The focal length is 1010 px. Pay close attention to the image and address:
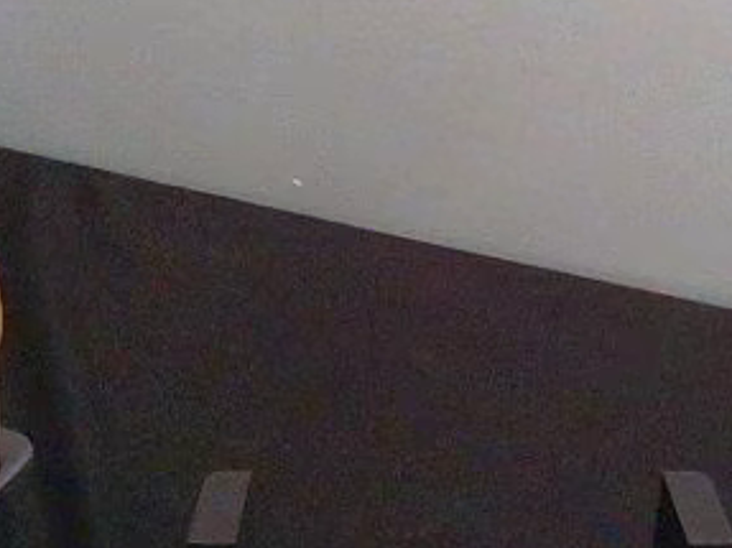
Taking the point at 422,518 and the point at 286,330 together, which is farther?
the point at 286,330

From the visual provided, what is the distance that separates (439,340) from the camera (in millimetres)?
383

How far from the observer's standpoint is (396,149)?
1.421 ft

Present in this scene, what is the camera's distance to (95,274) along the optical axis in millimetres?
418

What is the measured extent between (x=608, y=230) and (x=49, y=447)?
0.229 metres

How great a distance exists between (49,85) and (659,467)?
1.100ft

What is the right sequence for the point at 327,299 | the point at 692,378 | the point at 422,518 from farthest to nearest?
the point at 327,299
the point at 692,378
the point at 422,518

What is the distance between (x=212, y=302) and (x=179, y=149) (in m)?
0.109

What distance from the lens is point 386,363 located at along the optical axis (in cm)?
37.3

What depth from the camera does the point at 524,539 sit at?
31.0 cm

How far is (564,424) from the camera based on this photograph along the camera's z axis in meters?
0.347

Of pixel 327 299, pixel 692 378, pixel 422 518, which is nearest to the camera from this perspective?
pixel 422 518

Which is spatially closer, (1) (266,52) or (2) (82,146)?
(1) (266,52)

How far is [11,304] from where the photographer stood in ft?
1.319

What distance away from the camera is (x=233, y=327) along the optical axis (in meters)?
0.390

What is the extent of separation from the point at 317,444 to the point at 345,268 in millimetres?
96

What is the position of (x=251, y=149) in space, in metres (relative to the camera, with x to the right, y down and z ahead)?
(-0.053, -0.058, 0.464)

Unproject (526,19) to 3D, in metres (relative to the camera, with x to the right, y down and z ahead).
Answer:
(0.062, -0.099, 0.379)

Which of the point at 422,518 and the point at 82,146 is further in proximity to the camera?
the point at 82,146

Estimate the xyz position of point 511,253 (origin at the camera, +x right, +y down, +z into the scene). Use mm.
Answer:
(64, -9, 437)

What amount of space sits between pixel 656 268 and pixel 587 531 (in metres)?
0.140

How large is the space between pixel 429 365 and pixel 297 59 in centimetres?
14.8

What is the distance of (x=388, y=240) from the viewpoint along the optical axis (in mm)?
433
